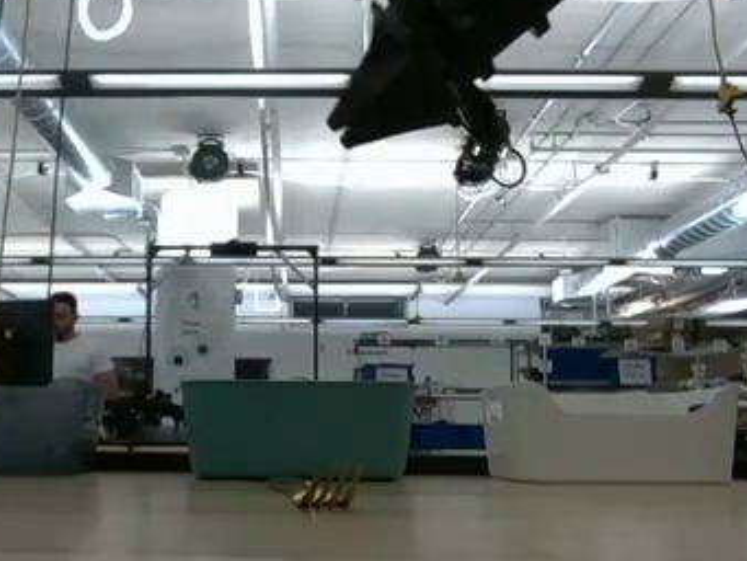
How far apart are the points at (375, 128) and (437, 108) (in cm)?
4.2
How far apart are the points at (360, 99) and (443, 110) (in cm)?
5.8
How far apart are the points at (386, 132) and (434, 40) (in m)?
0.069
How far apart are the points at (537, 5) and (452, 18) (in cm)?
5.3
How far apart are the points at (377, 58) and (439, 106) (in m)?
0.052
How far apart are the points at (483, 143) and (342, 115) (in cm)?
11.2
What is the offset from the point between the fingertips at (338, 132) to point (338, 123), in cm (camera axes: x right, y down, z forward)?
-0.1, -0.1, -1.6
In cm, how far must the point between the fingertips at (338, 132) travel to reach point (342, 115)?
1.9
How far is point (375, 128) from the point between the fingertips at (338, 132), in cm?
2.6
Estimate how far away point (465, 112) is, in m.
0.522
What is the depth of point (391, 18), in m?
0.437
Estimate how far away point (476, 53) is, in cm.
44.9
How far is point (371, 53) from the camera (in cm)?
46.2
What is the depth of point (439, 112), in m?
0.478
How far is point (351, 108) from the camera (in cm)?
46.9
